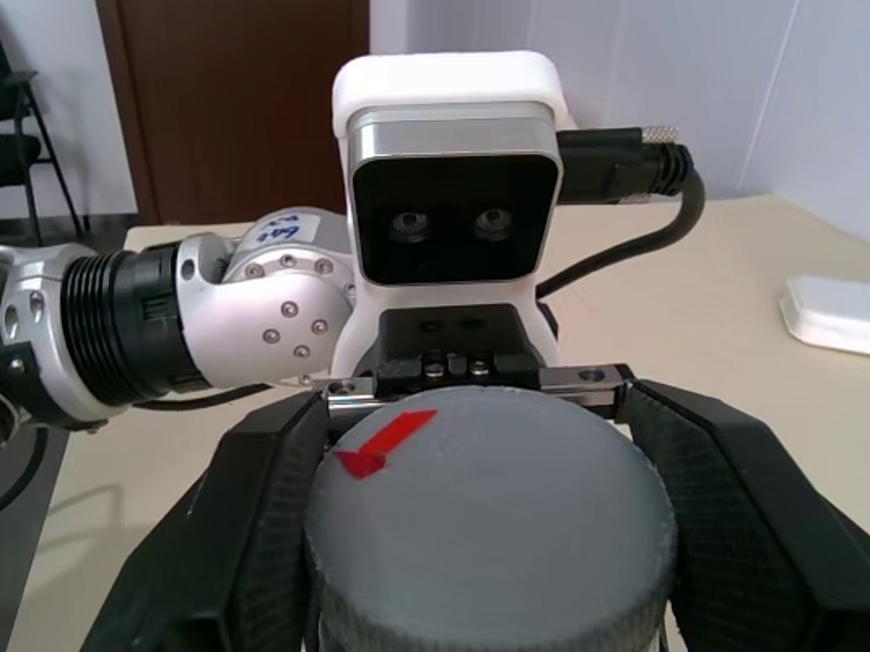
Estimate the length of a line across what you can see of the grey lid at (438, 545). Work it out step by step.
True size ≈ 4.3 cm
Endpoints: (311, 545), (674, 545)
Size in the image = 674 - 311 = 363 px
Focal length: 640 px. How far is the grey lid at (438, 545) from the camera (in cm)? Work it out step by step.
Distance from the camera = focal length · true size / size in the image = 640 · 4.3 / 363 = 7.6 cm
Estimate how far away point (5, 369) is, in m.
0.205
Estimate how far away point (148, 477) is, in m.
0.341
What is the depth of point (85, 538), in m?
0.305
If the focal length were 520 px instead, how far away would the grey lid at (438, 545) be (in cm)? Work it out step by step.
Distance from the camera = focal length · true size / size in the image = 520 · 4.3 / 363 = 6.2 cm
